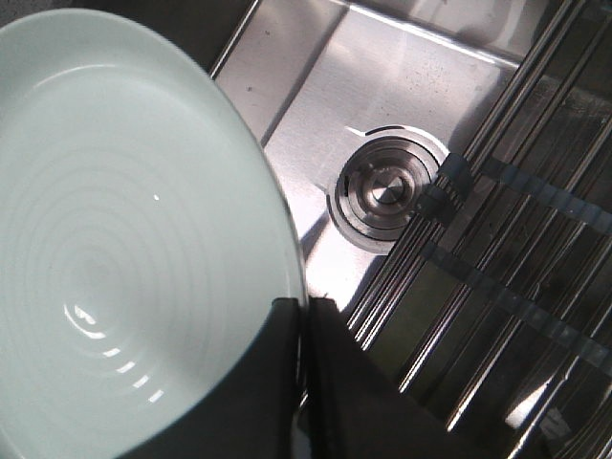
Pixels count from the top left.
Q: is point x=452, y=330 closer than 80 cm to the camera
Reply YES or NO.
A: YES
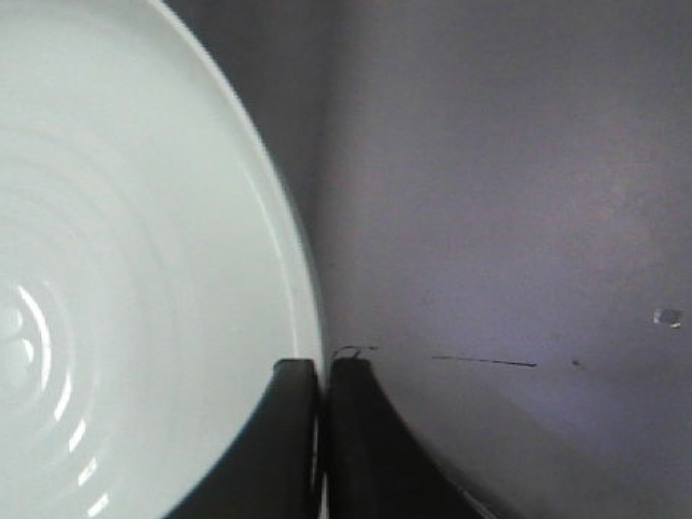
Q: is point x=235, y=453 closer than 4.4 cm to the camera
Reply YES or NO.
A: NO
